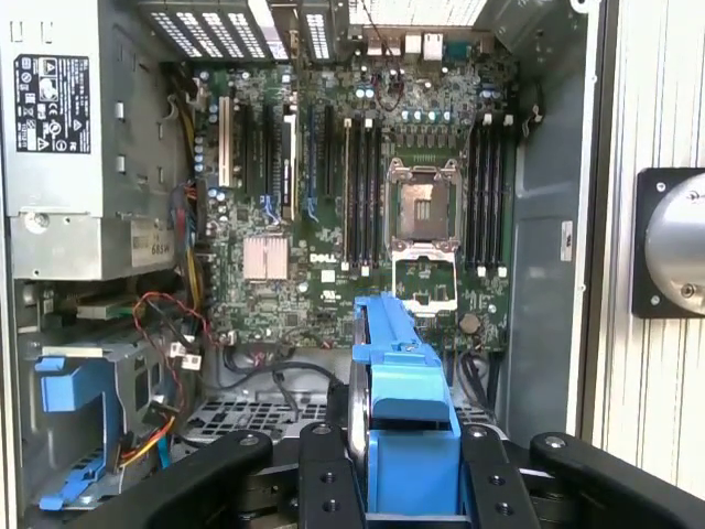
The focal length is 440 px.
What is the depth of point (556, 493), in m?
0.105
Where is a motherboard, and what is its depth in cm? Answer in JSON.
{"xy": [354, 179], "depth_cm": 43.8}
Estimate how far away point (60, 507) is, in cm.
31.7
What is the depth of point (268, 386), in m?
0.469
